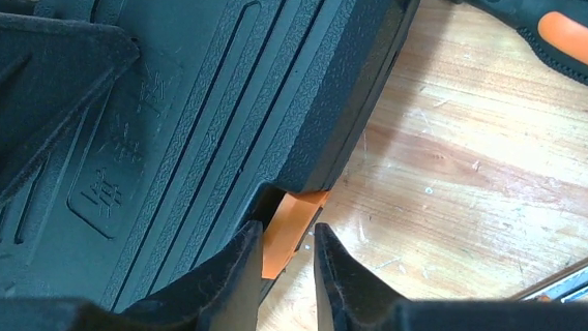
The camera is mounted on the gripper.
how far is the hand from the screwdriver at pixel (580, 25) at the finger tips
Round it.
12 centimeters
